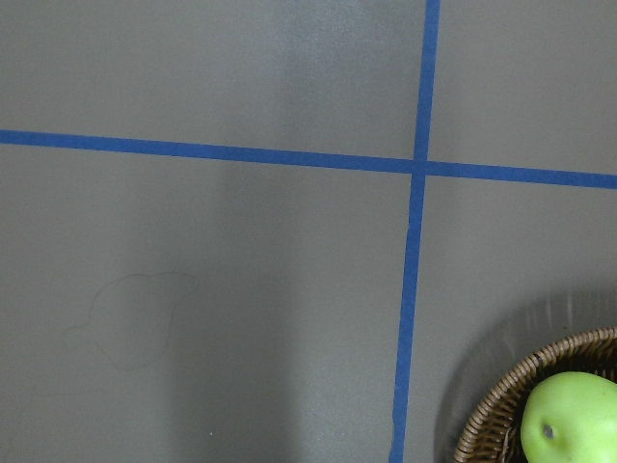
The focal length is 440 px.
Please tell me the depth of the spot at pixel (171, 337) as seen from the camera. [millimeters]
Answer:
Maybe 324 mm.
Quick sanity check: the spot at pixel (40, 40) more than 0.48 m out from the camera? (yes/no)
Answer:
no
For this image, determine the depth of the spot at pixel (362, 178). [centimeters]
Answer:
The spot at pixel (362, 178) sits about 32.2 cm away.
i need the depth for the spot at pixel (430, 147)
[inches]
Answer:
The camera is 12.6 in from the spot at pixel (430, 147).
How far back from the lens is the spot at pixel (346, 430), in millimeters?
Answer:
It's 320 mm away.
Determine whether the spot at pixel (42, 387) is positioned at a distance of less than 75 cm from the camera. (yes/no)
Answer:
yes
